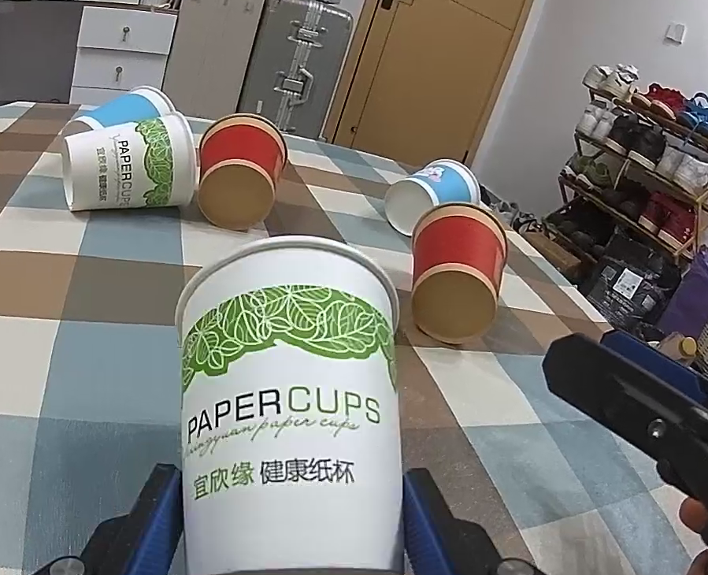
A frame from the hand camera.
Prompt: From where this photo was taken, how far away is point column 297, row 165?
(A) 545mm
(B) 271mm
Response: A

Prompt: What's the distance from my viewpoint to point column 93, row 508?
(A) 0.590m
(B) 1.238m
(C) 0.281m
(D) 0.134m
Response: D

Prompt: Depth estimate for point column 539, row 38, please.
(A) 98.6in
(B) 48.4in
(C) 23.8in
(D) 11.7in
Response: A

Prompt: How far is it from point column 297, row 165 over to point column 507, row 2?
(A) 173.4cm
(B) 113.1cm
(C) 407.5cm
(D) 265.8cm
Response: D

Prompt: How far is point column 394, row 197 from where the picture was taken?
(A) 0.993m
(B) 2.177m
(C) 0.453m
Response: C

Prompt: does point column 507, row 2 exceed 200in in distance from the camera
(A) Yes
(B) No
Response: B

